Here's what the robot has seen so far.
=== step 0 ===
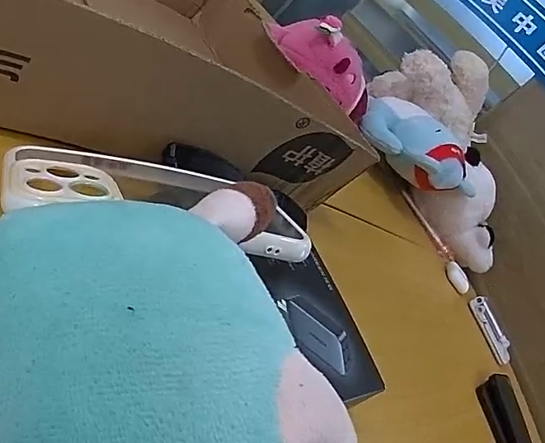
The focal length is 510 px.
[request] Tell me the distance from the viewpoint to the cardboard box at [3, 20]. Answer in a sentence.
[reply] The estimated depth of the cardboard box at [3, 20] from the camera is 18.5 centimetres.
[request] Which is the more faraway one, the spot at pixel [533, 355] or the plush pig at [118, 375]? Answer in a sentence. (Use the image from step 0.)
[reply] As for the spot at pixel [533, 355] and the plush pig at [118, 375], the farther away is the spot at pixel [533, 355].
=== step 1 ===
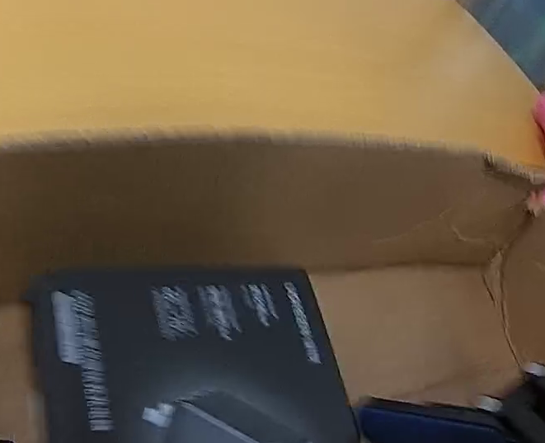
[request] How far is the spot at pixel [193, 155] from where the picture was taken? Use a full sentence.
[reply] The distance between the camera and the spot at pixel [193, 155] comes out to 16.7 centimetres.
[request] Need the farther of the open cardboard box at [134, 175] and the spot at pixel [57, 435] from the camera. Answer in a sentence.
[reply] Of the open cardboard box at [134, 175] and the spot at pixel [57, 435], the one sitting further away is the open cardboard box at [134, 175].
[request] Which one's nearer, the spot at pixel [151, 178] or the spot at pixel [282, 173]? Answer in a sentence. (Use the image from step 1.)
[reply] When the spot at pixel [151, 178] and the spot at pixel [282, 173] are compared by distance to the camera, the closer is the spot at pixel [151, 178].
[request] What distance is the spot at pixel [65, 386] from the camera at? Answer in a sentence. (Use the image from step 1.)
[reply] The camera sees the spot at pixel [65, 386] at a depth of 11.8 centimetres.
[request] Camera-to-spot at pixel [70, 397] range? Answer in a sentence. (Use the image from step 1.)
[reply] The camera is separated from the spot at pixel [70, 397] by 11.7 centimetres.
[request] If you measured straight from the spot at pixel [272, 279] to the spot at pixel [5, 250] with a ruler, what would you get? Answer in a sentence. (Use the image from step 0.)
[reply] The vector from the spot at pixel [272, 279] to the spot at pixel [5, 250] has a length of 14.9 centimetres.
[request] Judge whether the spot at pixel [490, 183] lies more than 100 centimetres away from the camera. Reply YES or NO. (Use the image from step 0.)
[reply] NO
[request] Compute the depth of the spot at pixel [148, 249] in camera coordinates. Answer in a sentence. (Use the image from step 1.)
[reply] The spot at pixel [148, 249] has a depth from the camera of 18.0 centimetres.
